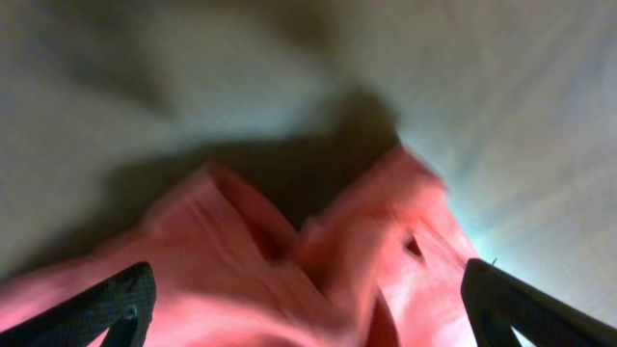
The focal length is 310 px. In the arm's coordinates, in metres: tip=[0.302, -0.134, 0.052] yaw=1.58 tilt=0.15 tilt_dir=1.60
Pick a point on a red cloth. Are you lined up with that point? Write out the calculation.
Red cloth: pixel (210, 223)
Spot straight below the gripper: (286, 189)
Gap right in the image: about -0.036 m
Gap up in the image: about -0.010 m
Image right, in the arm's axes = (cos(yaw), sin(yaw)) = (cos(1.58), sin(1.58)) = (-0.009, 1.000)
Image up, in the arm's axes = (-sin(yaw), cos(yaw)) = (-1.000, -0.009)
Move = gap right * image right + gap up * image up = -0.036 * (-0.009, 1.000) + (-0.010) * (-1.000, -0.009) = (0.010, -0.036) m
New position = tip + move = (0.302, -0.134) + (0.010, -0.036) = (0.312, -0.170) m
Length of the move = sqrt(0.010^2 + (-0.036)^2) = 0.037 m
Lined up (within 0.02 m)? 0.037 >= 0.02, so no
